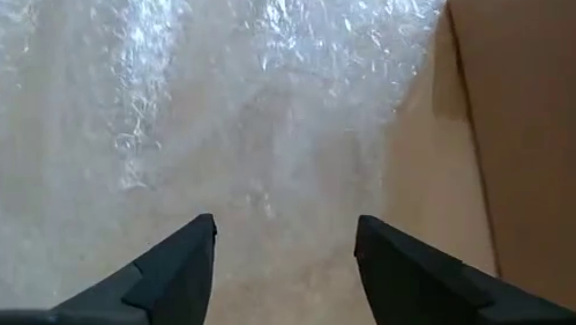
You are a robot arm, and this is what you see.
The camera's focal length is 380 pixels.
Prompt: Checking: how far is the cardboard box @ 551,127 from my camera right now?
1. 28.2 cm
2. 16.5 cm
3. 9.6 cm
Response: 2

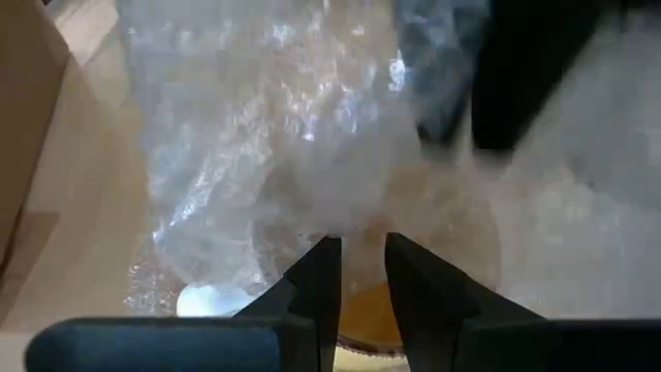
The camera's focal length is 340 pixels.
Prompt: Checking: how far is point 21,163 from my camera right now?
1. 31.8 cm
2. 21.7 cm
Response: 2

